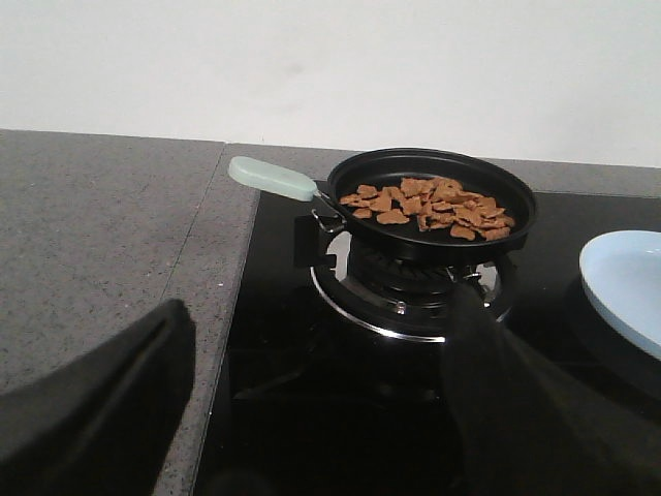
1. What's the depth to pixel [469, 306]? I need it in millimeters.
112 mm
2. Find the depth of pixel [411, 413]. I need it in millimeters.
327 mm
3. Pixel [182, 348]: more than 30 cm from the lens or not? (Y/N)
N
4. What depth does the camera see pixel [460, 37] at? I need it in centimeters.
60.5 cm
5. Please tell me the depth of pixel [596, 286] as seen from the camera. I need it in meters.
0.430 m
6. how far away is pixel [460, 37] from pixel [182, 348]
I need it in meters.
0.587 m
